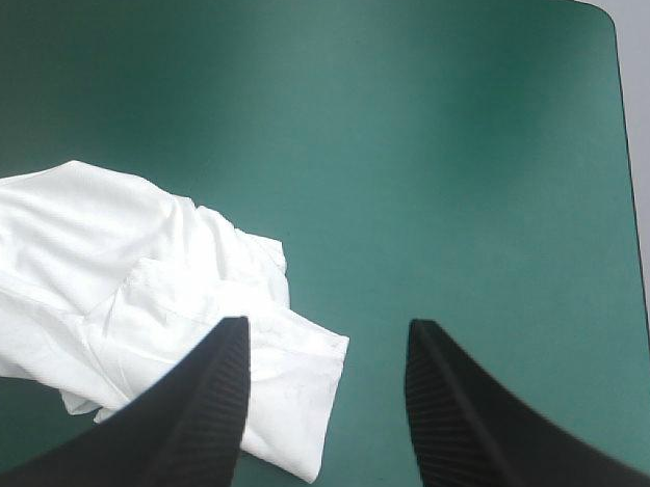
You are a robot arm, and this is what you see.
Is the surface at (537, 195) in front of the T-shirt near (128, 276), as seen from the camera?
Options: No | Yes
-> No
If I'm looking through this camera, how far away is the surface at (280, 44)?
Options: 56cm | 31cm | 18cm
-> 56cm
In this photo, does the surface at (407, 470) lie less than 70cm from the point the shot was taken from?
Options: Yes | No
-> Yes
